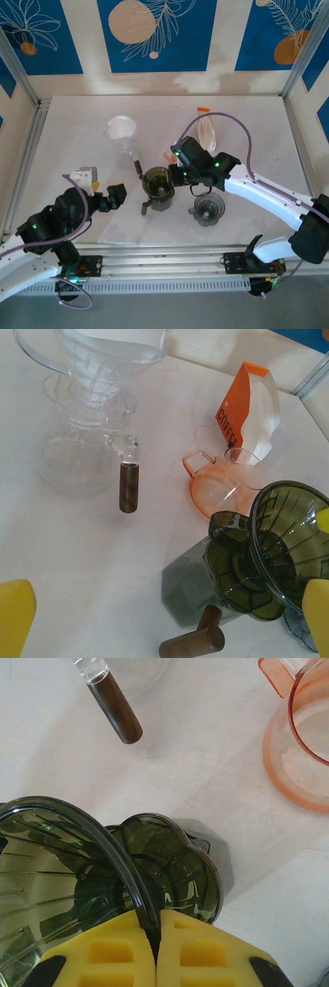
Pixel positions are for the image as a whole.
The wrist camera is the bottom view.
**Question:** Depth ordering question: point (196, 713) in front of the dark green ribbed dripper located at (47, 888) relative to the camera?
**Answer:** no

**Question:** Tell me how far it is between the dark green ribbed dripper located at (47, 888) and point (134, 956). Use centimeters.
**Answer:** About 9.2 centimeters apart.

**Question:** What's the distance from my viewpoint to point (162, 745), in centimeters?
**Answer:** About 27.7 centimeters from the camera.

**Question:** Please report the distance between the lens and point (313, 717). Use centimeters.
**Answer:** Looks like 23.4 centimeters.

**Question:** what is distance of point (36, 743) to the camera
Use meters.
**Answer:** Roughly 0.332 meters from the viewpoint.

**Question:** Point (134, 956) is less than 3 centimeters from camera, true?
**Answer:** no

